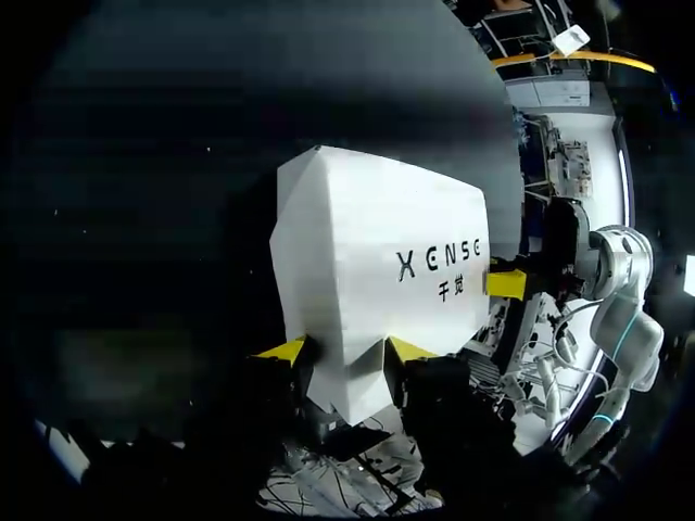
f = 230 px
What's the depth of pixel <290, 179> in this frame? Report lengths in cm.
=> ~10.1 centimetres
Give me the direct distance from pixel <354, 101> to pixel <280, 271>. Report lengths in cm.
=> ~13.0 centimetres
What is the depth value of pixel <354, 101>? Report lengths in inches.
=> ~5.6 inches
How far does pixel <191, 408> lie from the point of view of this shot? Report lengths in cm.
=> ~9.4 centimetres
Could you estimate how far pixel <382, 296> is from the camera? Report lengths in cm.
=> ~10.4 centimetres
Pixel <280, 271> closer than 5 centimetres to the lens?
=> no
